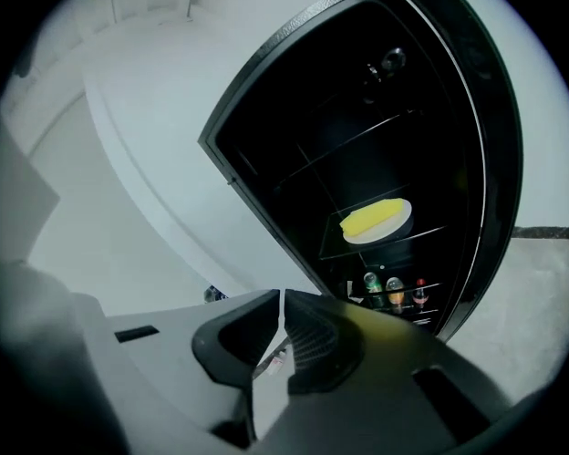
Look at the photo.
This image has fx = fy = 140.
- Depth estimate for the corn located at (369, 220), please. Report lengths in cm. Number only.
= 27.2
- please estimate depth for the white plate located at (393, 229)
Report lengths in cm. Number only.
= 24.0
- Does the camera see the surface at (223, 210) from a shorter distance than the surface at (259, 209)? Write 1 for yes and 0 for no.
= 0
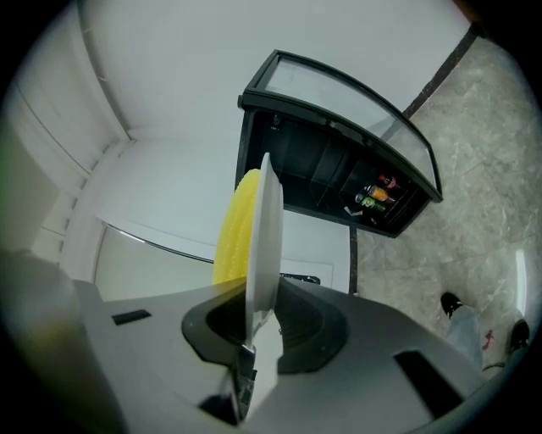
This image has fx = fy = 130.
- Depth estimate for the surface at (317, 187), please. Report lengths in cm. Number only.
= 72.1
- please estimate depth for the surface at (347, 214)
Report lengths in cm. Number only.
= 61.8
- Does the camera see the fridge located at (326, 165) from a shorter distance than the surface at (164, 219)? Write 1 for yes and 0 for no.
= 1
